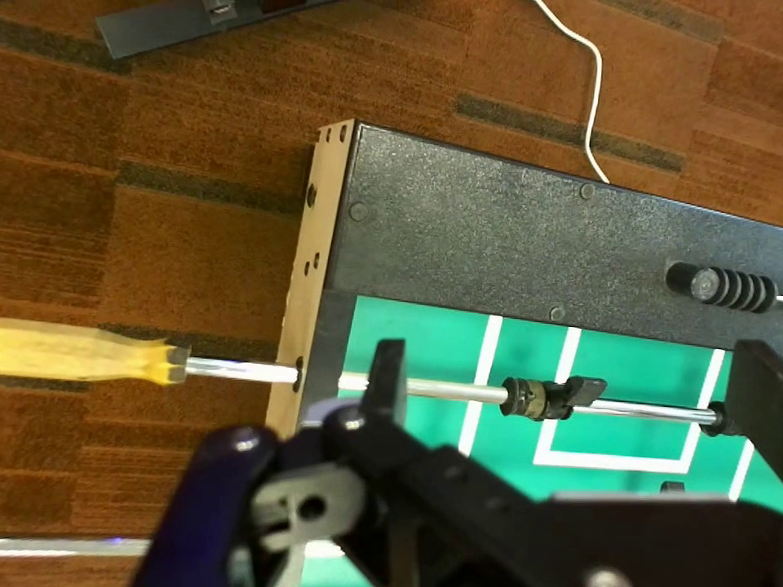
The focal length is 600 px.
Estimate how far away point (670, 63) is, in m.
1.52
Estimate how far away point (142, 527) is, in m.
1.33
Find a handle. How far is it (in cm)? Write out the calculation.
Pixel: (23, 347)
Edge pixels: (78, 380), (84, 327)
Span in pixels = √((84 - 78)² + (380 - 327)²) = 53 px
Actual span ≈ 3.6 cm
Depth = focal length · actual span / span in pixels = 600 · 3.6 / 53 = 40.8 cm
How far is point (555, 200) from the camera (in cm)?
46.1
